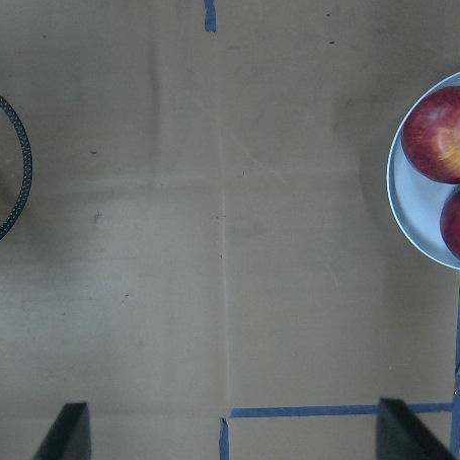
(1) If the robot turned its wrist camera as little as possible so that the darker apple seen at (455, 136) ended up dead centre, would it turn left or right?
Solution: right
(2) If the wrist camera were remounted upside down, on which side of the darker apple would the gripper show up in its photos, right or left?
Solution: right
